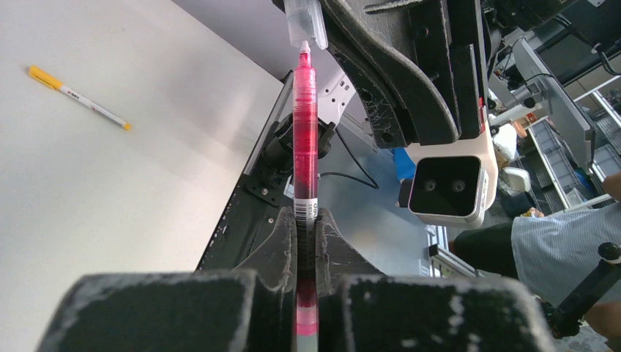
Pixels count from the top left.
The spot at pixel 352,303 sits 32 mm from the camera.
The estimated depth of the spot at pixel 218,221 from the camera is 492 mm.
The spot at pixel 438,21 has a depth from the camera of 156 mm.
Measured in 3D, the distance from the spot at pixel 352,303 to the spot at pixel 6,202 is 467 mm.
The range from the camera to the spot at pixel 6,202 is 347 mm.
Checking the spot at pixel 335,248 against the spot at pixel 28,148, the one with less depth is the spot at pixel 335,248.
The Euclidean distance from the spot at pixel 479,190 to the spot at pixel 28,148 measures 493 mm.
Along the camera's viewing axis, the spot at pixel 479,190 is 187 mm out.
